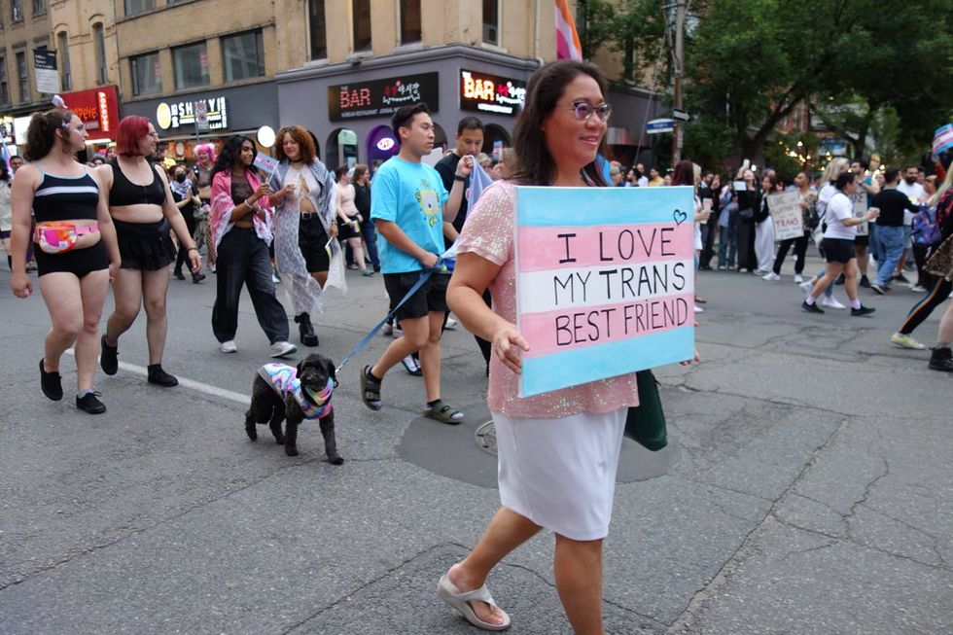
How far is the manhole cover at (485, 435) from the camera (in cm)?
437.5
